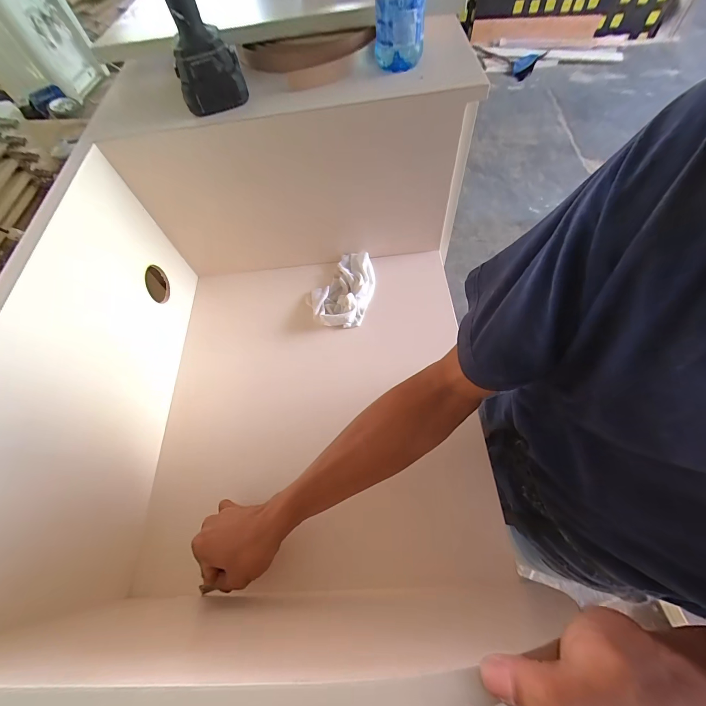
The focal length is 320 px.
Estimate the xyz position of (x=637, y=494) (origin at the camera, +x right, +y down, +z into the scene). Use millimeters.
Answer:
(231, 116, 264)

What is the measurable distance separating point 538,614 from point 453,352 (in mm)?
314

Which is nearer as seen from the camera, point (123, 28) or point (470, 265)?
point (123, 28)

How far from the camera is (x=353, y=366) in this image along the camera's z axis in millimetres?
693

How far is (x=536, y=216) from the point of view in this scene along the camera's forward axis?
2065 millimetres

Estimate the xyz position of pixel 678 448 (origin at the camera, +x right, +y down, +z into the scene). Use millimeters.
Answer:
(213, 63, 213)

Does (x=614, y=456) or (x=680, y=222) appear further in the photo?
(x=614, y=456)

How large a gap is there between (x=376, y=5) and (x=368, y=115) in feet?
0.353

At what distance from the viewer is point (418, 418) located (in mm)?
352

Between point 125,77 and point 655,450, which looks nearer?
point 655,450

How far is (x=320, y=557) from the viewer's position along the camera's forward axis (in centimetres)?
42.7

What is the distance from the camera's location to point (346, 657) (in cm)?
33.8

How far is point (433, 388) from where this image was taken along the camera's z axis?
0.339m

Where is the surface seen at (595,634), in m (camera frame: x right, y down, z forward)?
(0.126, 0.146, 0.168)

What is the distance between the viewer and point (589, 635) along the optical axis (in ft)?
0.551

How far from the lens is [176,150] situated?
47.1cm

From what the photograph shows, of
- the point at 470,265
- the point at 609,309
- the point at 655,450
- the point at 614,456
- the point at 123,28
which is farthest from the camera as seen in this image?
the point at 470,265

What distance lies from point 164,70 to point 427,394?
65.0 centimetres

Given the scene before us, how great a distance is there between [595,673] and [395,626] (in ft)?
0.904

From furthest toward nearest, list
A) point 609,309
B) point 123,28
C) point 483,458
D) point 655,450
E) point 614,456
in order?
1. point 123,28
2. point 483,458
3. point 614,456
4. point 655,450
5. point 609,309

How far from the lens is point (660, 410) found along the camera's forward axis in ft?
0.707

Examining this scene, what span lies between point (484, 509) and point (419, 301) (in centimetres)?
40.8

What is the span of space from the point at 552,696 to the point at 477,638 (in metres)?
0.264
